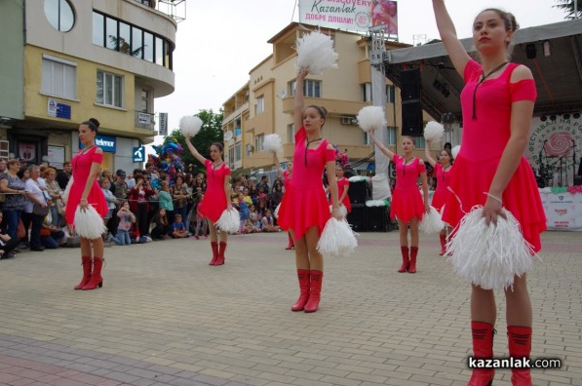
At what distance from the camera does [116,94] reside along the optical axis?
89.7ft

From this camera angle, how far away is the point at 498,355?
148 inches

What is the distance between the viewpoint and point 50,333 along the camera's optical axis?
4580 millimetres

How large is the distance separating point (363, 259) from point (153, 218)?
7641 millimetres

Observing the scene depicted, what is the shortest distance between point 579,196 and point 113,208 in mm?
14277

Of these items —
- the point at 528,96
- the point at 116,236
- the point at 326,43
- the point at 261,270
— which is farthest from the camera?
the point at 116,236

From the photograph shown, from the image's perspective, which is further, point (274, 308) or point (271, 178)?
point (271, 178)

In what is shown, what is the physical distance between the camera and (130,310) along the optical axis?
5.49 metres

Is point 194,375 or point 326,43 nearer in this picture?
point 194,375

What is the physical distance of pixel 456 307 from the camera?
5.44 metres

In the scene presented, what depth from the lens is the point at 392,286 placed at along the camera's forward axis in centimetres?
685

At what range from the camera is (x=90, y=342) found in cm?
428

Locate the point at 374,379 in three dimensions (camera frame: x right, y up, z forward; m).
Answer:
(0.53, -1.18, 3.30)

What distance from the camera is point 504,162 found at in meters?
2.73

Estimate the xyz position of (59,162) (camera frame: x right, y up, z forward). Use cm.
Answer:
(-1108, 147, 2494)

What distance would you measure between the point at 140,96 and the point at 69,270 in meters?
23.2

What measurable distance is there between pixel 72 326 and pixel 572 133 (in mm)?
23103

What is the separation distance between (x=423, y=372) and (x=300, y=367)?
0.82 metres

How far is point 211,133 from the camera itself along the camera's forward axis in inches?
2866

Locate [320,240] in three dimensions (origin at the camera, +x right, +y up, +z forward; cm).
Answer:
(29, -47, 518)

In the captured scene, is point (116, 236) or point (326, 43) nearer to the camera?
point (326, 43)

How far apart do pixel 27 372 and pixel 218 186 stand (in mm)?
5682

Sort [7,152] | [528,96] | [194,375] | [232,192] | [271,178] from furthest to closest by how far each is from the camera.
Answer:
[271,178], [7,152], [232,192], [194,375], [528,96]
